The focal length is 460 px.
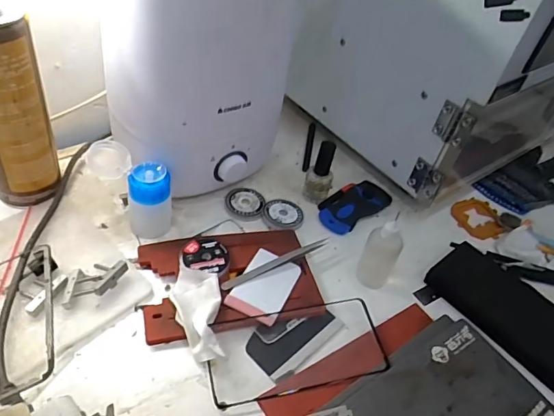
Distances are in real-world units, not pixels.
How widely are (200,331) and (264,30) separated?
27.9 centimetres

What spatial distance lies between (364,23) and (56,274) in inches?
16.80

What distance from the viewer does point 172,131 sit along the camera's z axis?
0.450 m

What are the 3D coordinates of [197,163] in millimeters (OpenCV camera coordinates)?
(-83, -46, 485)

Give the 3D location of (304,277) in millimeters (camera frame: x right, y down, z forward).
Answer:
(28, 71, 473)

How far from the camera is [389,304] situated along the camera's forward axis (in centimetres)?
47.9

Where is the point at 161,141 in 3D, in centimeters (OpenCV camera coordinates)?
(-11.4, -6.5, 45.8)

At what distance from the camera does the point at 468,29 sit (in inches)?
17.45

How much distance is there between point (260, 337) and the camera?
1.398 ft

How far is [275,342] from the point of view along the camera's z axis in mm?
424

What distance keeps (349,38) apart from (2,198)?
42.8 cm

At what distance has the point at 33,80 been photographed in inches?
16.32

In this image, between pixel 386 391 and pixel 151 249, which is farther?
pixel 151 249

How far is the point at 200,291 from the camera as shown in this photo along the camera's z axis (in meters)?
0.436

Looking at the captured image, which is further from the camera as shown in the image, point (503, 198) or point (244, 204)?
point (503, 198)

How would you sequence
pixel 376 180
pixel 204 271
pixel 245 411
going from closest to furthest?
1. pixel 245 411
2. pixel 204 271
3. pixel 376 180

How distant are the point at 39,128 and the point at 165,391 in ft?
0.901

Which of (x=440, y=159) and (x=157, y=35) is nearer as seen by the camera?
(x=157, y=35)

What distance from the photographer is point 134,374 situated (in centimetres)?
38.7

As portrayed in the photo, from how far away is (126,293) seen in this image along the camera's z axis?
1.420 feet

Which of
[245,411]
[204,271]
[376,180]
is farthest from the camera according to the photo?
[376,180]

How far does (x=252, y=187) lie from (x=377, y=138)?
17.0 cm

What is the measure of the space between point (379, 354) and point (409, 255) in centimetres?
14.8
